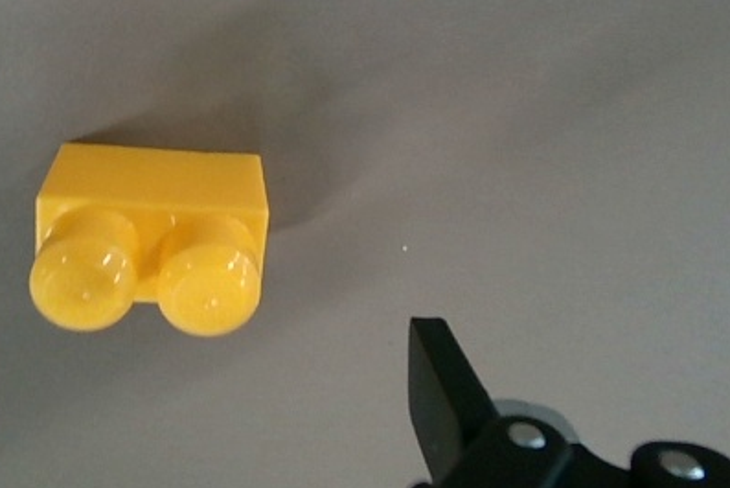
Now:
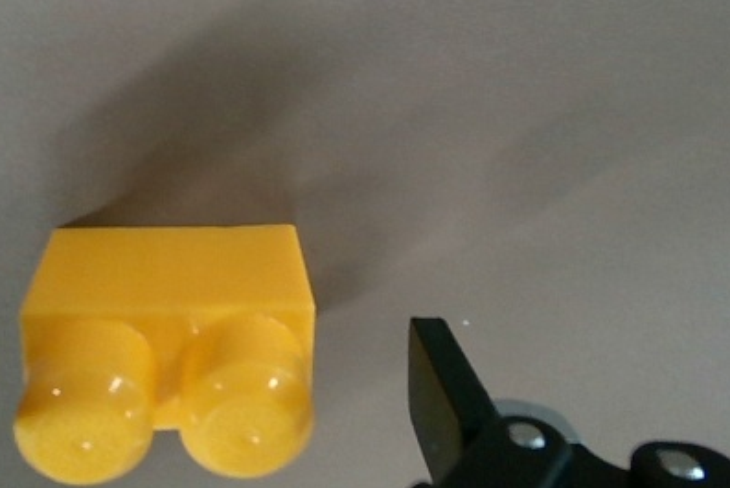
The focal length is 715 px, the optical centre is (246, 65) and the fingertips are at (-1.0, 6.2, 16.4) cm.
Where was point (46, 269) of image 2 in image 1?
[60, 171]
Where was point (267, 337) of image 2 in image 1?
[229, 231]
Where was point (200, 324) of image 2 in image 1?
[177, 218]
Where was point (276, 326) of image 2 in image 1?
[237, 224]
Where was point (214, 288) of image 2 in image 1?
[190, 194]
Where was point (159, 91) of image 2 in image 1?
[165, 37]
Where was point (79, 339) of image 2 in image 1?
[82, 221]
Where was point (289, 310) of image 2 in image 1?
[248, 214]
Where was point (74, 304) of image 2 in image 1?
[78, 197]
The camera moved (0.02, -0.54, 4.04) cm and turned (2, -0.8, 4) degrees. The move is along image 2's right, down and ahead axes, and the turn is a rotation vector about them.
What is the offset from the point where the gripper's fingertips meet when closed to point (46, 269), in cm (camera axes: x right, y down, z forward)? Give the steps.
Match in image 1: (60, 171)
Lens distortion: small
Corrected for the turn = (60, 171) rotated by (-2, 0.8, -4) degrees = (78, 209)
Disparity in y = 209 − 269 = -60 px
Pixels from centre = 209 − 65 = 144 px
Depth = (focal length × move down − pixels from centre × move ahead) ÷ disparity = (715 × (-0.54) − 144 × 4.04) ÷ (-60) = (-386.1 − 581.76) ÷ (-60) = -967.86 ÷ (-60) = 16.1 cm
Right of the camera = (x − centre x) × depth ÷ focal length = (46 − 246) × 16.1 ÷ 715 = -4.5 cm
Down from the camera = (y − centre y) × depth ÷ focal length = (269 − 65) × 16.1 ÷ 715 = 4.6 cm
Offset = (right, down, depth) − fingertips = (-4.5, 4.6, 16.1) − (-1.0, 6.2, 16.4) = (-3.5, -1.6, -0.3) cm
Would closing now pinch that exact spot? maybe
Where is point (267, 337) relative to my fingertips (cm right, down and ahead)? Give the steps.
Match in image 1: (229, 231)
Lens distortion: small
Corrected for the turn = (229, 231) rotated by (-2, 0.8, -4) degrees = (251, 258)
Disparity in y = 258 − 337 = -79 px
Pixels from centre = 258 − 65 = 193 px
Depth = (focal length × move down − pixels from centre × move ahead) ÷ disparity = (715 × (-0.54) − 193 × 4.04) ÷ (-79) = (-386.1 − 779.72) ÷ (-79) = -1165.82 ÷ (-79) = 14.8 cm
Right of the camera = (x − centre x) × depth ÷ focal length = (267 − 246) × 14.8 ÷ 715 = 0.4 cm
Down from the camera = (y − centre y) × depth ÷ focal length = (337 − 65) × 14.8 ÷ 715 = 5.6 cm
Offset = (right, down, depth) − fingertips = (0.4, 5.6, 14.8) − (-1.0, 6.2, 16.4) = (1.4, -0.6, -1.6) cm
Would closing now pinch that exact spot? yes
